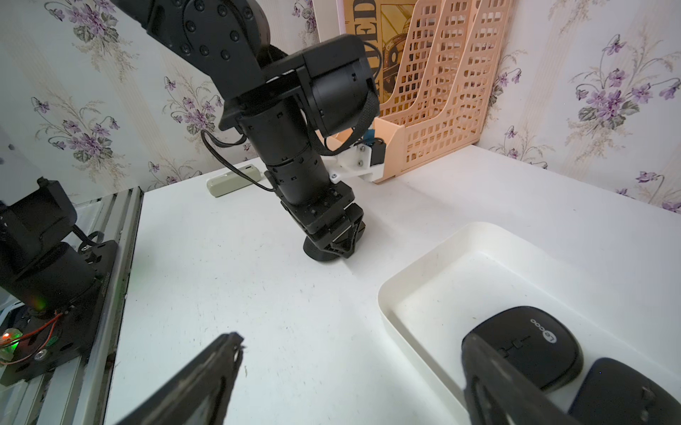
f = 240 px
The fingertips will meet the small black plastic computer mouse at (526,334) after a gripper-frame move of 6.3 inches right, 3.8 inches down and 3.2 inches forward.
